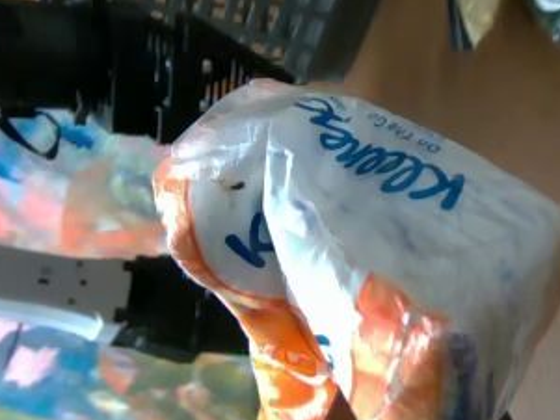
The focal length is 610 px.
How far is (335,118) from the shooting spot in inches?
3.66

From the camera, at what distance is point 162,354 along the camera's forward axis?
580 mm

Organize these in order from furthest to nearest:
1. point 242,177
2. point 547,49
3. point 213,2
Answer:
1. point 213,2
2. point 547,49
3. point 242,177

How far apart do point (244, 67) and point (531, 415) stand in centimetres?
23.2

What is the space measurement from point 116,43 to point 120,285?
0.988ft

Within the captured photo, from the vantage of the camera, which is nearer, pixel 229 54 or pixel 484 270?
pixel 484 270

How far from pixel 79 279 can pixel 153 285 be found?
62 mm

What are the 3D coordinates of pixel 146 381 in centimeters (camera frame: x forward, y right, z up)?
(157.3, -31.8, -42.3)

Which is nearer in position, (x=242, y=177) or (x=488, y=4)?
(x=242, y=177)

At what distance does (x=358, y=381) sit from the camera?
6.9 cm

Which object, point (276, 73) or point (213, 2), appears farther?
point (213, 2)

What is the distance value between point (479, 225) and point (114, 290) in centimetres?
53.2

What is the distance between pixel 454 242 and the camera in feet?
0.227

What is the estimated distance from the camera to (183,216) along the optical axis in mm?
107

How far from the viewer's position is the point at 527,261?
67 millimetres

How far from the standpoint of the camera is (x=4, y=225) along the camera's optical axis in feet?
4.060

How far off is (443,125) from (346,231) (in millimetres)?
354

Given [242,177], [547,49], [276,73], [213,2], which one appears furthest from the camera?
[213,2]

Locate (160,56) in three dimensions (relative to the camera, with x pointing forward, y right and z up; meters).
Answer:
(0.320, -0.058, 0.077)

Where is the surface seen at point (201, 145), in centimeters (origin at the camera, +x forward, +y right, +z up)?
(10.6, -1.2, 1.1)

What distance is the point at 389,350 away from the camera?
64 millimetres

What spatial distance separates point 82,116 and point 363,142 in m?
0.290

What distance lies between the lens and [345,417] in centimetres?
7.8
